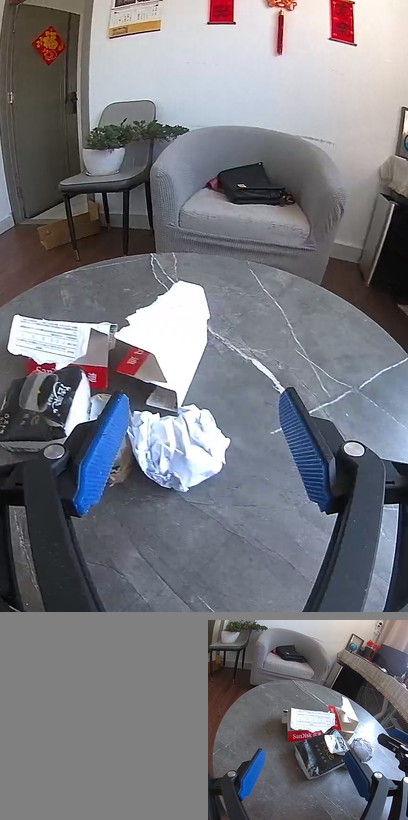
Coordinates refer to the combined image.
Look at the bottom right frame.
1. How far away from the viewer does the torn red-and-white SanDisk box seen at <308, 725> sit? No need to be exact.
17 cm
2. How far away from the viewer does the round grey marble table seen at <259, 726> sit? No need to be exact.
18 cm
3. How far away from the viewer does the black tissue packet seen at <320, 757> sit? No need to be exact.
15 cm
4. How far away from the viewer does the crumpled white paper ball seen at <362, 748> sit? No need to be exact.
19 cm
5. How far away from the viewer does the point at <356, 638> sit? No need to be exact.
130 cm
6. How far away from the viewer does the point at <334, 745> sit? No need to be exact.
16 cm
